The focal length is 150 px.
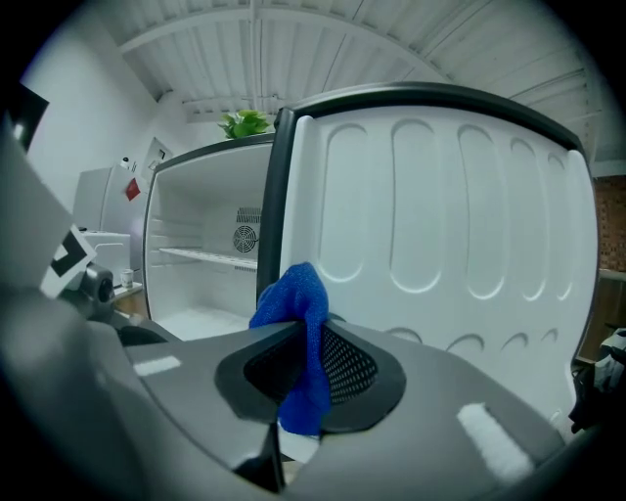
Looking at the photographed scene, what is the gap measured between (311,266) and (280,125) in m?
0.157

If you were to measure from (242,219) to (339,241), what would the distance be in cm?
40.5

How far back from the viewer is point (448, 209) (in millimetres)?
89

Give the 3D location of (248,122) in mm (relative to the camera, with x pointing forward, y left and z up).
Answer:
(303, 178, 330)

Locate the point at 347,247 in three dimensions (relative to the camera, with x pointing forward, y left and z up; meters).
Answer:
(0.121, -0.026, 0.000)

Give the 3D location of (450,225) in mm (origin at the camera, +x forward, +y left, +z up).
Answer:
(88, -101, 16)

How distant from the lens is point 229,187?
360 mm

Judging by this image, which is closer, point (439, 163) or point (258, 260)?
point (439, 163)

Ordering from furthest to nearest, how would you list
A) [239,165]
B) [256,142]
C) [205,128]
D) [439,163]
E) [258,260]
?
1. [205,128]
2. [239,165]
3. [256,142]
4. [258,260]
5. [439,163]

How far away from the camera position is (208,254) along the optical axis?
274 millimetres

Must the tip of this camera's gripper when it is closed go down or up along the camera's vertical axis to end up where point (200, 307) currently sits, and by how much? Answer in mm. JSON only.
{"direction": "down", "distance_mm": 156}

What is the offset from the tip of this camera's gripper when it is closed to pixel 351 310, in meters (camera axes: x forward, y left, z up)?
(0.011, -0.037, -0.001)

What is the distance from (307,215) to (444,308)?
5.34 inches

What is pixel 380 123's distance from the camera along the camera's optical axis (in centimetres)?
10.7

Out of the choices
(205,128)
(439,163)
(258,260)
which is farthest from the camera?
(205,128)

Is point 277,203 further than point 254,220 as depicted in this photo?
No

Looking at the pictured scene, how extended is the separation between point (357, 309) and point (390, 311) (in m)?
0.027

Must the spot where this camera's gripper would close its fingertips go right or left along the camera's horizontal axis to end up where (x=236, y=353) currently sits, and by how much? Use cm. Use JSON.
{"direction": "left", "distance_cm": 2.8}

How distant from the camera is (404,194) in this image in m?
0.103

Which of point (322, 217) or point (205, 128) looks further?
point (205, 128)

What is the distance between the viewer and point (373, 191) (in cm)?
11.2

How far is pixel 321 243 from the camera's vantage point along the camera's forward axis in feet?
0.426

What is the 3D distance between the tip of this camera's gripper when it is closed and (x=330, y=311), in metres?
0.027

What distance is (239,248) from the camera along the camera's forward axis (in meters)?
0.421

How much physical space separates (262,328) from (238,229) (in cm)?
41.0

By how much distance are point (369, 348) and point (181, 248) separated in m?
0.526

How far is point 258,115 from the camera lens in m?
0.304
